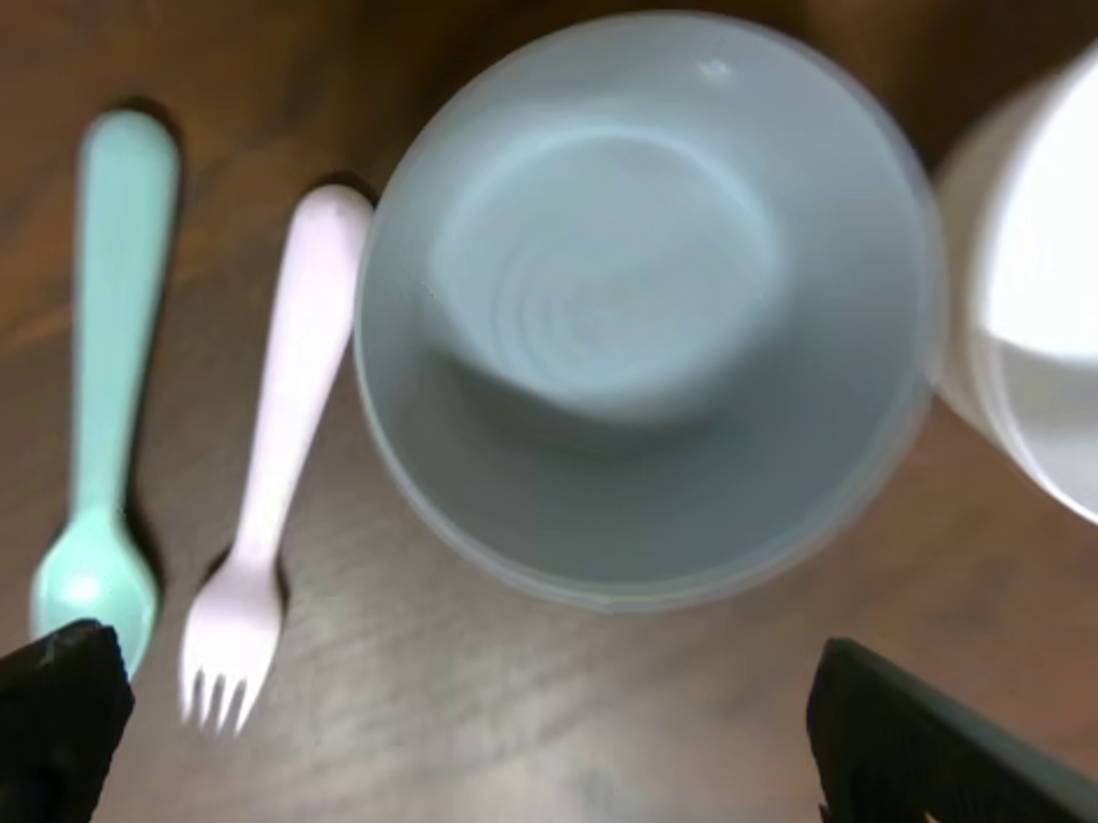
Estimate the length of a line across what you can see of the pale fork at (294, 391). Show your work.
True span ≈ 15.3 cm
Edges: (211, 710), (348, 188)
Span in pixels = √((348 − 211)² + (710 − 188)²) = 540 px
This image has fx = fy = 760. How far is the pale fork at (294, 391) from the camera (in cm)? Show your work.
Distance from the camera = focal length × true span / span in pixels = 760 × 15.3 / 540 = 21.5 cm
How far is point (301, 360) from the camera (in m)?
0.194
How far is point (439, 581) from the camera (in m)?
0.214
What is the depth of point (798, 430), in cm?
19.0
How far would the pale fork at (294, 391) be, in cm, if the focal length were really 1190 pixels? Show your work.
Distance from the camera = focal length × true span / span in pixels = 1190 × 15.3 / 540 = 33.7 cm
